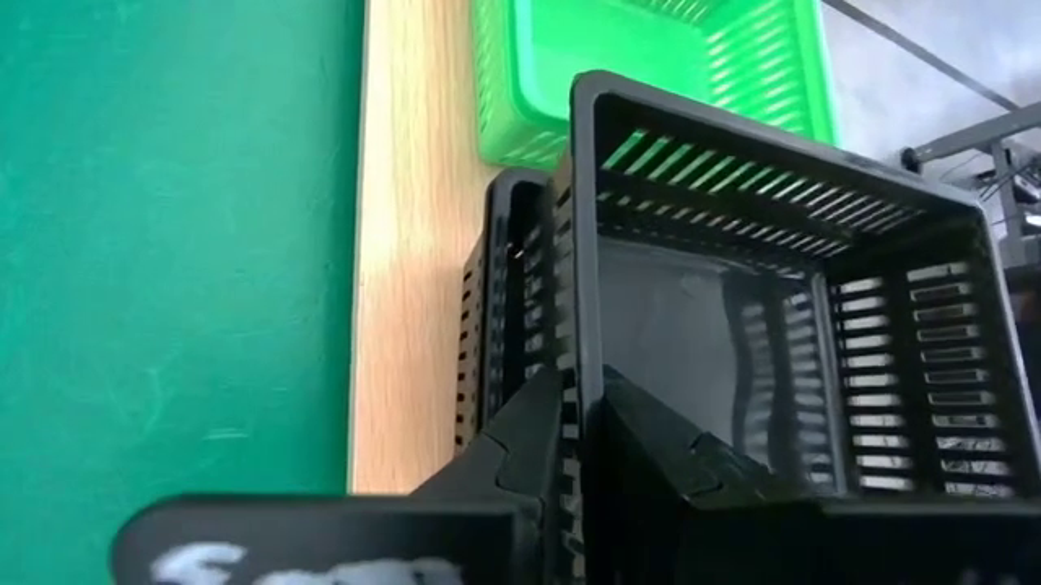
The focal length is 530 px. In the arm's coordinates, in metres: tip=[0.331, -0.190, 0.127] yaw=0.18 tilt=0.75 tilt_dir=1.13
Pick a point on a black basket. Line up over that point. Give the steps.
Black basket: at (496, 364)
Going straight down, the gripper lands at: (459, 396)
Error right in the image: about -0.003 m
Error up in the image: about 0.006 m
Image right, in the arm's axes = (cos(yaw), sin(yaw)) = (cos(0.18), sin(0.18)) = (0.984, 0.179)
Image up, in the arm's axes = (-sin(yaw), cos(yaw)) = (-0.179, 0.984)
Move = error right * image right + error up * image up = -0.003 * (0.984, 0.179) + 0.006 * (-0.179, 0.984) = (-0.004, 0.005) m
Goal = tip + move = (0.331, -0.190) + (-0.004, 0.005) = (0.327, -0.185) m
Distance to move = sqrt((-0.004)^2 + 0.005^2) = 0.006 m
Lined up already (within 0.02 m)? 0.006 < 0.02, so yes
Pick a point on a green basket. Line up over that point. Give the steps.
Green basket: at (727, 51)
Going straight down, the gripper lands at: (459, 396)
Error right in the image: about 0.126 m
Error up in the image: about 0.163 m
Image right, in the arm's axes = (cos(yaw), sin(yaw)) = (cos(0.18), sin(0.18)) = (0.984, 0.179)
Image up, in the arm's axes = (-sin(yaw), cos(yaw)) = (-0.179, 0.984)
Move = error right * image right + error up * image up = 0.126 * (0.984, 0.179) + 0.163 * (-0.179, 0.984) = (0.095, 0.183) m
Goal = tip + move = (0.331, -0.190) + (0.095, 0.183) = (0.426, -0.007) m
Distance to move = sqrt(0.095^2 + 0.183^2) = 0.206 m
Lined up already (within 0.02 m)? 0.206 >= 0.02, so no
